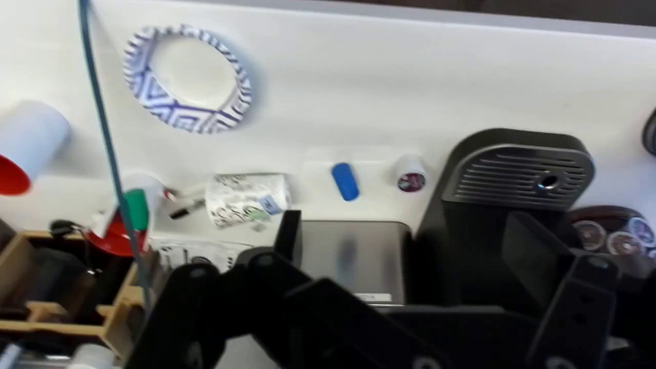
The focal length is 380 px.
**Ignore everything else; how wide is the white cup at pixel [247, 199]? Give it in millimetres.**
76 mm.

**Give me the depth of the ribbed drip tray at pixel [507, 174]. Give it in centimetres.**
52.9 cm.

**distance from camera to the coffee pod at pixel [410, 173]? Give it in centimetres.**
53.1 cm.

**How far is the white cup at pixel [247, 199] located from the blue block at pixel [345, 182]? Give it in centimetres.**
14.9 cm.

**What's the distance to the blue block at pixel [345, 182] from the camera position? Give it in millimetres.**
574 mm.

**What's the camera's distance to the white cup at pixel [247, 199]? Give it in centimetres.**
56.0 cm.

